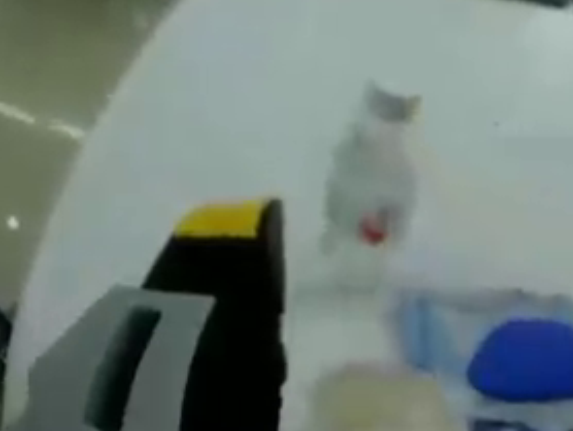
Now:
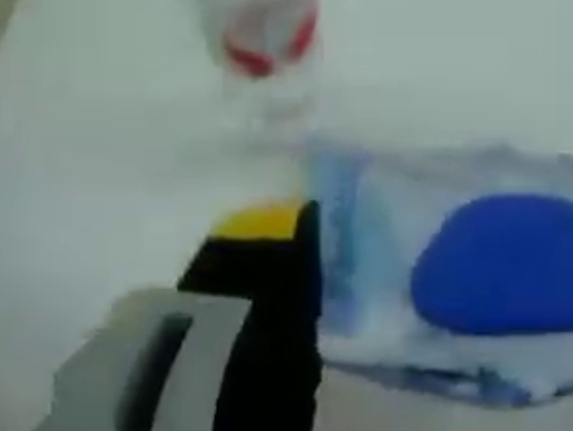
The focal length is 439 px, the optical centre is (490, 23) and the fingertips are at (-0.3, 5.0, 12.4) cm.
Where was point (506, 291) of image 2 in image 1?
[529, 374]
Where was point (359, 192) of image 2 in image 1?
[430, 319]
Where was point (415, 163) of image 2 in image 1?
[461, 302]
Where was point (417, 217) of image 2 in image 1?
[468, 334]
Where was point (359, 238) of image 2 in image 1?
[434, 346]
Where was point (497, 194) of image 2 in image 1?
[518, 319]
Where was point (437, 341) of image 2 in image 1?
[489, 404]
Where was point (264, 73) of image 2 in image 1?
[377, 241]
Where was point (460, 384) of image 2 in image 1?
[505, 429]
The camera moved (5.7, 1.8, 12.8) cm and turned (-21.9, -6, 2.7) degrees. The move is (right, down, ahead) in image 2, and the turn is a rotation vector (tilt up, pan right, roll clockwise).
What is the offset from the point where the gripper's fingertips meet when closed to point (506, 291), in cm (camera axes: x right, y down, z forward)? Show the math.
In image 1: (529, 374)
Lens distortion: too large to triangulate
Estimated depth ~ 16.9 cm
Right of the camera ~ 0.7 cm
Down from the camera ~ 11.9 cm
Offset = (right, down, depth) - fingertips = (0.7, 11.9, 16.9) - (-0.3, 5.0, 12.4) = (1.0, 6.9, 4.5) cm
Between the fingers? no
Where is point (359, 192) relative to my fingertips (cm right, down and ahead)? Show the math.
In image 1: (430, 319)
Lens distortion: noticeable, but triangulation still works here
Without the rotation = (430, 319) rotated by (21.9, 6, -2.7) degrees = (491, 117)
Disparity in x = 491 - 359 = 132 px
Pixels from centre = 491 - 490 = 1 px
Depth = (focal length * move right - pixels from centre * move ahead) / disparity = (439 * 5.7 - 1 * 12.8) / 132 = (2502.3 - 12.8) / 132 = 2489.5 / 132 = 18.9 cm
Right of the camera ~ -6.2 cm
Down from the camera ~ 7.9 cm
Offset = (right, down, depth) - fingertips = (-6.2, 7.9, 18.9) - (-0.3, 5.0, 12.4) = (-5.9, 2.9, 6.5) cm
Between the fingers? no
